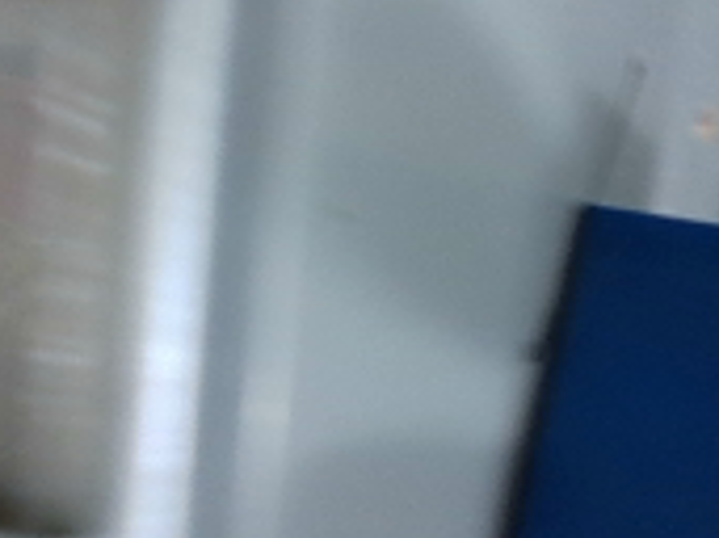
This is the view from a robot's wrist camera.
**Give me the depth of the spot at column 401, row 342.**
11 cm

**Which of the spot at column 582, row 140 and the spot at column 330, row 514 is the camera farther from?**
The spot at column 582, row 140

**Camera-to-spot at column 94, row 107 range?**
8 cm

**How far is the spot at column 94, row 39 from where the picture was taken?**
8 cm

